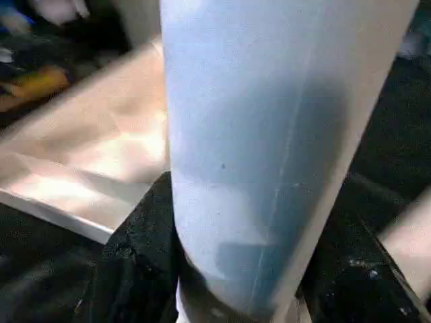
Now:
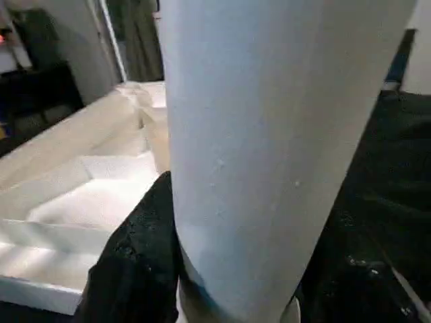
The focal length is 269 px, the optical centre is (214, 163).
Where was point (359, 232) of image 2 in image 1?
on the gripper
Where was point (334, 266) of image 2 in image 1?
on the gripper
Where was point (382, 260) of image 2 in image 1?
on the gripper
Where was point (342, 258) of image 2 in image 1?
on the gripper
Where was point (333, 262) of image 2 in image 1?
on the gripper
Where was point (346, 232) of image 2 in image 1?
on the gripper
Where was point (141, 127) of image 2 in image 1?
hidden
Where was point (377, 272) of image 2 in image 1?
on the gripper
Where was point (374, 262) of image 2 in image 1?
on the gripper
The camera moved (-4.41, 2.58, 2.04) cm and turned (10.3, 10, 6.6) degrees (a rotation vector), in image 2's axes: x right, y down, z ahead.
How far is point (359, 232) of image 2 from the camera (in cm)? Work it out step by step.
In image 1: it moves with the camera, so can't triangulate
Estimated depth ≈ 6.9 cm
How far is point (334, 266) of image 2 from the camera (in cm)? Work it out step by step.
In image 1: it moves with the camera, so can't triangulate
Estimated depth ≈ 6.6 cm
